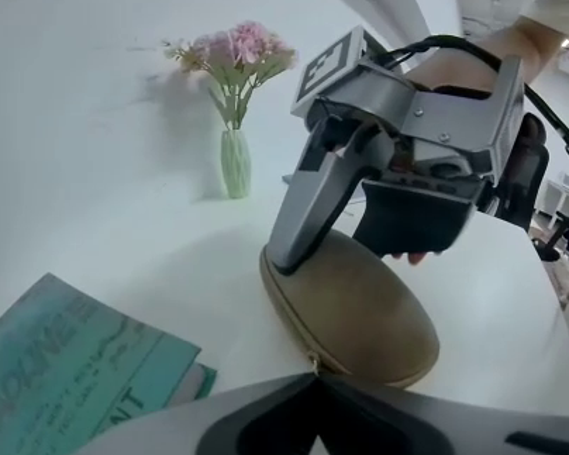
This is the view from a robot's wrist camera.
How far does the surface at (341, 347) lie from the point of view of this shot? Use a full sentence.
The surface at (341, 347) lies at roughly 0.104 meters from the camera.
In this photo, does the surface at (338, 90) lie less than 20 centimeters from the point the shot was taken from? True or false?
True
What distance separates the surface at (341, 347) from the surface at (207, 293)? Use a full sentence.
From the surface at (341, 347) to the surface at (207, 293) it is 0.138 meters.
